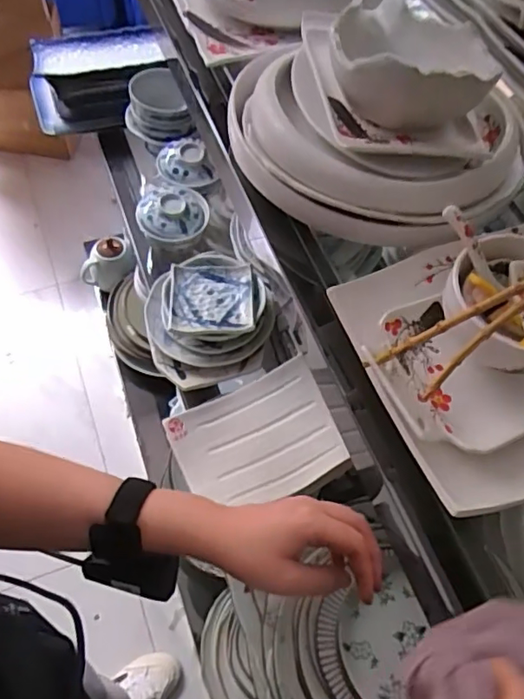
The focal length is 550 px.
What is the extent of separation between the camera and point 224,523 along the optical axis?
38.9 cm

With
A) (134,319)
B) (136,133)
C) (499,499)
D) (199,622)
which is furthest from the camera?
(134,319)

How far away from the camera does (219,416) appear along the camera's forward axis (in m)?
0.69

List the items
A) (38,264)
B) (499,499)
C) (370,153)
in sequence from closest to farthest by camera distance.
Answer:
1. (499,499)
2. (370,153)
3. (38,264)

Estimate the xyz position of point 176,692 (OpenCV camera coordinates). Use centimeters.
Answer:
(-18.2, 72.9, 117.8)

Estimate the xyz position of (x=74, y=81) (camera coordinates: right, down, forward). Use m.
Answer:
(-0.373, -0.531, 1.100)

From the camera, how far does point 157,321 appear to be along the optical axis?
894 mm

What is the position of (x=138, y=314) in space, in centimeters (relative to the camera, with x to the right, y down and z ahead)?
(-31.8, -9.0, 142.7)

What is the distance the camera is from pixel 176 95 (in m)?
1.02

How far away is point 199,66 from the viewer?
27.71 inches

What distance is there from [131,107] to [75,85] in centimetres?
12.9

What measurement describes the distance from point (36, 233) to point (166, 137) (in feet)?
3.35

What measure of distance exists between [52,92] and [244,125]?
70.2cm

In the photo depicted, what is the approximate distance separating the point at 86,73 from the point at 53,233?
876 mm

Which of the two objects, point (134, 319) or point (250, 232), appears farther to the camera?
point (134, 319)

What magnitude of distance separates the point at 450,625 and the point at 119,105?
3.689 ft

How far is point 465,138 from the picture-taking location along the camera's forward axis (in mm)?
526

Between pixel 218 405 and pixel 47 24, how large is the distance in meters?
1.46

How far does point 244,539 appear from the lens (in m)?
0.38

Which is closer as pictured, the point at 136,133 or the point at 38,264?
the point at 136,133

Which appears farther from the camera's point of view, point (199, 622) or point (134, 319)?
point (134, 319)

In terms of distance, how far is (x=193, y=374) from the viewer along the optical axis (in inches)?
33.02

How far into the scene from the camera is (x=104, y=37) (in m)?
1.21
